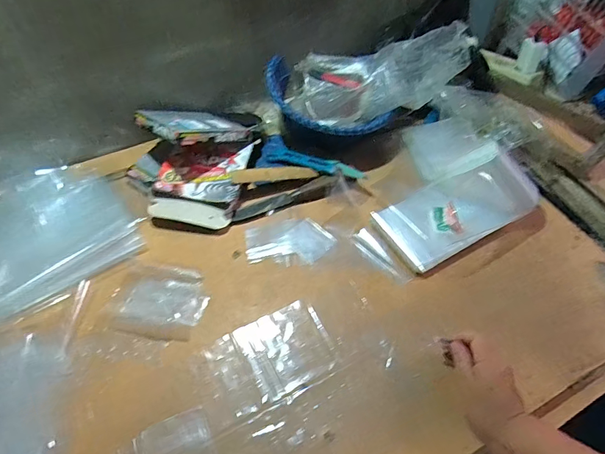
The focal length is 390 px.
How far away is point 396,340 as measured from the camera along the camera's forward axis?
531 mm

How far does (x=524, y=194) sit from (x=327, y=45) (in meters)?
0.453

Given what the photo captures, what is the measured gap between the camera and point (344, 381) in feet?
1.664

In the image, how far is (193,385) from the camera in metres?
0.503

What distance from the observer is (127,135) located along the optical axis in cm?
71.2

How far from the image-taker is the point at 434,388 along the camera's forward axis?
47.4 cm

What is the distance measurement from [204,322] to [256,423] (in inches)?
5.86

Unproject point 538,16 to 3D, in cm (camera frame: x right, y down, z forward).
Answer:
(46.1, -41.2, 77.1)

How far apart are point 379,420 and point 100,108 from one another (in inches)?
25.25

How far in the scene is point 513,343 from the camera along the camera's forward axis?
53.5 cm

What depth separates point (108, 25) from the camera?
58.0cm

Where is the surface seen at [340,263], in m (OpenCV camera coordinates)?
(0.058, 0.057, 0.608)

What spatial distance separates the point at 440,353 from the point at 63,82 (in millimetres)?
689

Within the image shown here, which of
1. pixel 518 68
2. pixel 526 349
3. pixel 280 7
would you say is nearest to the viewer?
pixel 526 349

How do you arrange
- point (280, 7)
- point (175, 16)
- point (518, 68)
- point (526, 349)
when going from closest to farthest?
point (526, 349) < point (175, 16) < point (280, 7) < point (518, 68)

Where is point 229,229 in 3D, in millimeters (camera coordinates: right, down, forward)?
(-118, 3, 635)

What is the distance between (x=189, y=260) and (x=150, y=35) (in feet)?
1.165

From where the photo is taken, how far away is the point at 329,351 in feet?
1.728

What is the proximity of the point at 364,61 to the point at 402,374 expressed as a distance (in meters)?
0.569

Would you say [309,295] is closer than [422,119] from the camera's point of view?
Yes

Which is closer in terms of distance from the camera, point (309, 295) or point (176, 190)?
point (309, 295)

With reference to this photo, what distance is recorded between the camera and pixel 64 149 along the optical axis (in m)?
0.700
